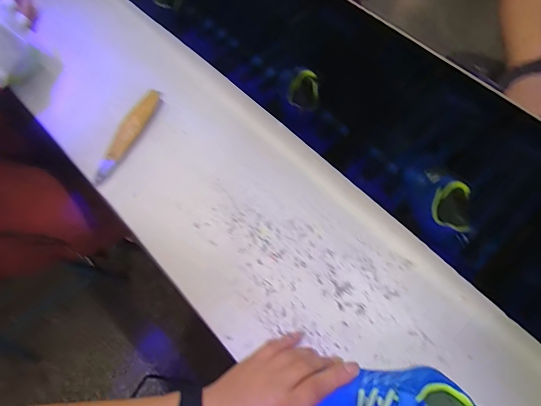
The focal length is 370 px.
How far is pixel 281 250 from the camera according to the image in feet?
1.53

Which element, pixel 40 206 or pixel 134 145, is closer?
pixel 134 145

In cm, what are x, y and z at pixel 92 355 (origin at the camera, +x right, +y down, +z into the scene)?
(-54.6, 46.6, 108.8)

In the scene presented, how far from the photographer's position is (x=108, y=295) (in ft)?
3.65

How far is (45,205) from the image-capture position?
0.58m

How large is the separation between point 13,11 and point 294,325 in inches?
21.01

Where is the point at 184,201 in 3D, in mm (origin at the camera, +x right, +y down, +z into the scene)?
(-116, -2, 488)

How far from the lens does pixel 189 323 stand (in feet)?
3.66

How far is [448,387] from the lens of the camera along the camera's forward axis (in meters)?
0.36

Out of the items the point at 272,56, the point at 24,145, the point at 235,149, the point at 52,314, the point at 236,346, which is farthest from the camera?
the point at 52,314

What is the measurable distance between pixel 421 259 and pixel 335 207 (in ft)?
0.40

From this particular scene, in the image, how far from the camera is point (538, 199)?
0.55 meters

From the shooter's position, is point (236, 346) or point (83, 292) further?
point (83, 292)

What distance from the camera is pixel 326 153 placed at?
61.9 cm

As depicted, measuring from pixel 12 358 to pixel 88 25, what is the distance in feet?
3.40

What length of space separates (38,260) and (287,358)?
573 mm

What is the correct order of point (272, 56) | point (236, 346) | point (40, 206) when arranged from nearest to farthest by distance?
point (236, 346)
point (40, 206)
point (272, 56)

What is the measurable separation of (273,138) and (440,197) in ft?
0.79

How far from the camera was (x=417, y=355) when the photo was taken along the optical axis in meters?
0.43

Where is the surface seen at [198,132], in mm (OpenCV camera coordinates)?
(-105, -102, 524)

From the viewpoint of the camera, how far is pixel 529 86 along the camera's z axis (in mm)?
544

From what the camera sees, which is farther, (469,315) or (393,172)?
(393,172)

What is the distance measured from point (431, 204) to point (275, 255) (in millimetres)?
233
